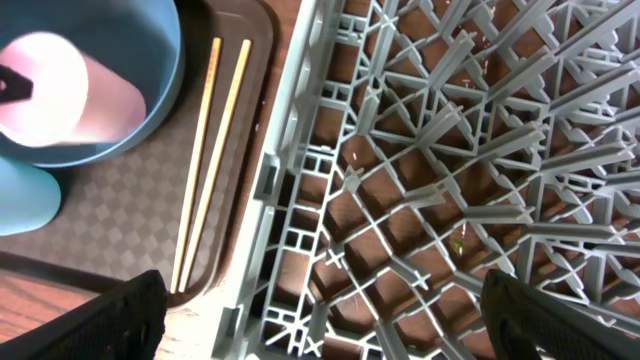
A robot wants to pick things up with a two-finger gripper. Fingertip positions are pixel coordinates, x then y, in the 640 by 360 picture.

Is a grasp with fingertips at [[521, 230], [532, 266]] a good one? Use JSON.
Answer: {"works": false, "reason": "misses"}

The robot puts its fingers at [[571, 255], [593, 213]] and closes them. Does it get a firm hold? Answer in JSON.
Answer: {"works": true}

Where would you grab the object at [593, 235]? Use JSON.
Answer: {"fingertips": [[545, 218], [608, 260]]}

